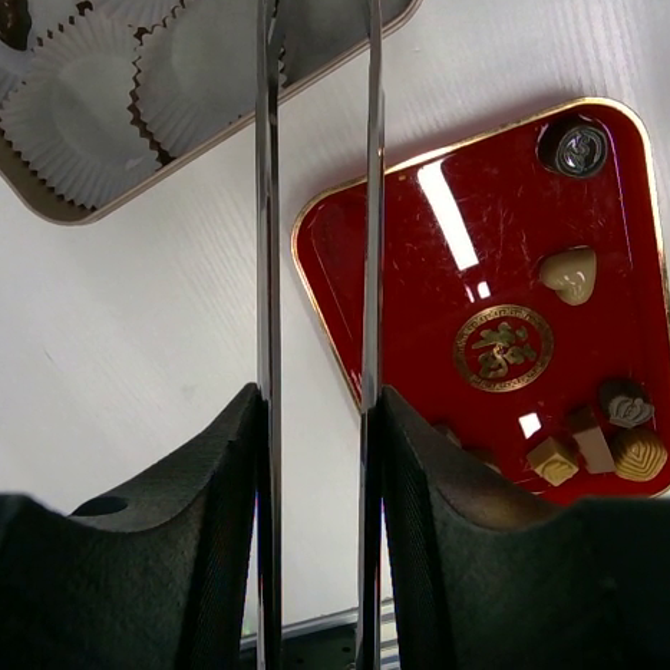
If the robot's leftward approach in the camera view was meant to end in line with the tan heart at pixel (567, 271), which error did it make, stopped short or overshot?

Overshot.

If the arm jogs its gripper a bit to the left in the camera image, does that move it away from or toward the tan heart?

Away from.

